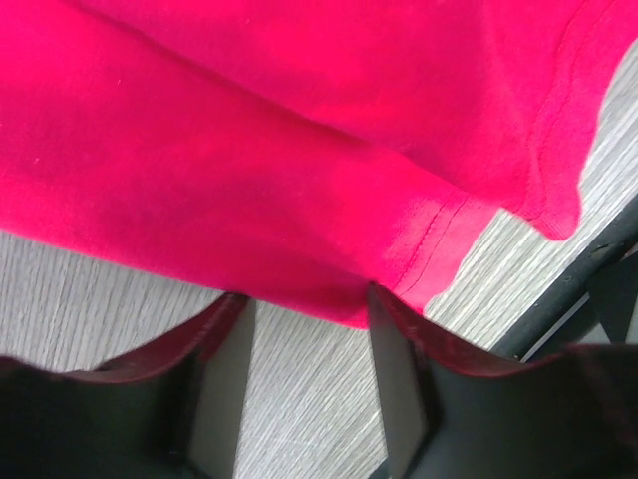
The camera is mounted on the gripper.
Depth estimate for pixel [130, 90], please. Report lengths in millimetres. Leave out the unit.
110
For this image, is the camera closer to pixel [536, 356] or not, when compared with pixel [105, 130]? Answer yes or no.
No
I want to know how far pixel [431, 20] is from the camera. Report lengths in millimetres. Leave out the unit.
106
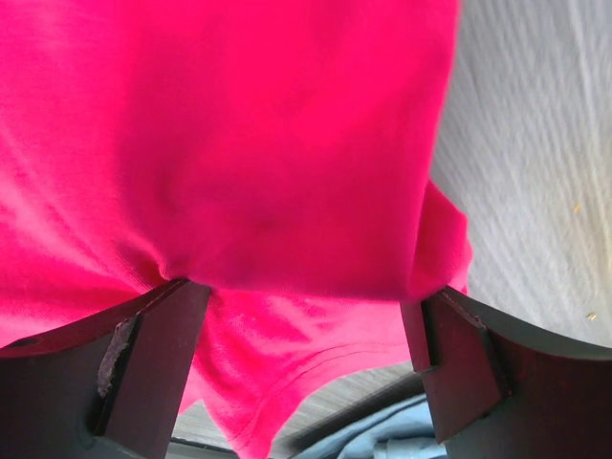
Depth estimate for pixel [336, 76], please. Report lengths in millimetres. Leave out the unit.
104
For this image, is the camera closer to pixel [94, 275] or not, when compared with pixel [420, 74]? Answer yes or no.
No
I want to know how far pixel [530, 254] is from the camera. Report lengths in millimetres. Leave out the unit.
187
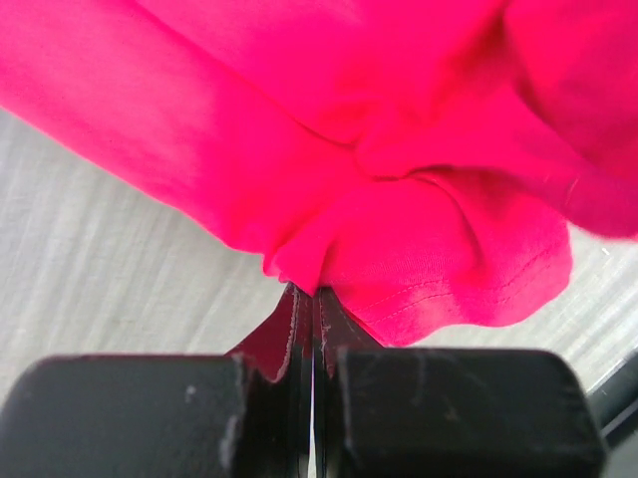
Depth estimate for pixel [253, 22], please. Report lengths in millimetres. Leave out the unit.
183
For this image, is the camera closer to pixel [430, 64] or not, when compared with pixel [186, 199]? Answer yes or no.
Yes
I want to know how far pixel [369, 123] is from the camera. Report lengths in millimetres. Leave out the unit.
191
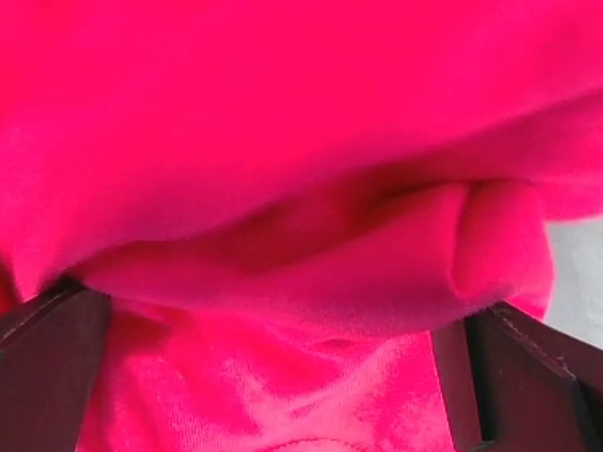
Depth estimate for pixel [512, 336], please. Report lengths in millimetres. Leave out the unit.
106
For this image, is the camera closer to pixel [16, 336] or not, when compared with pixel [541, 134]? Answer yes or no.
Yes
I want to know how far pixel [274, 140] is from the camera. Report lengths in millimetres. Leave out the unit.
130
